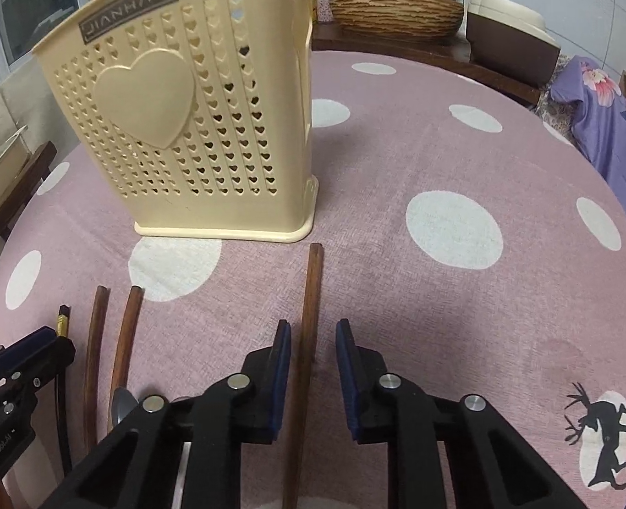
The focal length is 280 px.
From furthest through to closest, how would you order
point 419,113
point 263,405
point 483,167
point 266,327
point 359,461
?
point 419,113, point 483,167, point 266,327, point 359,461, point 263,405

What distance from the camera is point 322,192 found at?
0.630 feet

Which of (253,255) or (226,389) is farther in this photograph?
(253,255)

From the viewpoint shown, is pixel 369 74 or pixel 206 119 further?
pixel 369 74

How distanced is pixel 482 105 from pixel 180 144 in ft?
1.233

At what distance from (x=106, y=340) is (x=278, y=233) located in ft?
0.421

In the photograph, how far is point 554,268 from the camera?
0.143 m

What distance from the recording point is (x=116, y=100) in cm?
9.1

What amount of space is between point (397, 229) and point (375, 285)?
1.71 inches

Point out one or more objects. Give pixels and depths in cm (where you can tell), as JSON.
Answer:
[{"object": "cream perforated utensil holder", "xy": [202, 121], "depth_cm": 10.7}, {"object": "longer brown chopstick", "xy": [312, 291], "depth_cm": 14.4}, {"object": "woven basket", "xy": [395, 11]}]

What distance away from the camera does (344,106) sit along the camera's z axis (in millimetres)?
276

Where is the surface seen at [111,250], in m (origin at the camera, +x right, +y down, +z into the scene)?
(-0.153, -0.003, 0.174)

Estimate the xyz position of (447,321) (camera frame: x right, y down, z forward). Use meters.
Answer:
(0.070, 0.034, 0.131)

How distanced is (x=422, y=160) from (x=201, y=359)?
213 millimetres

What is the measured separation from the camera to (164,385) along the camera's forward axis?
0.386 feet

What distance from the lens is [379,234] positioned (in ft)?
0.548

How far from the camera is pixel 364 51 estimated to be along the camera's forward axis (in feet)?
1.748

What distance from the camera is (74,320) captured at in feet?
0.456
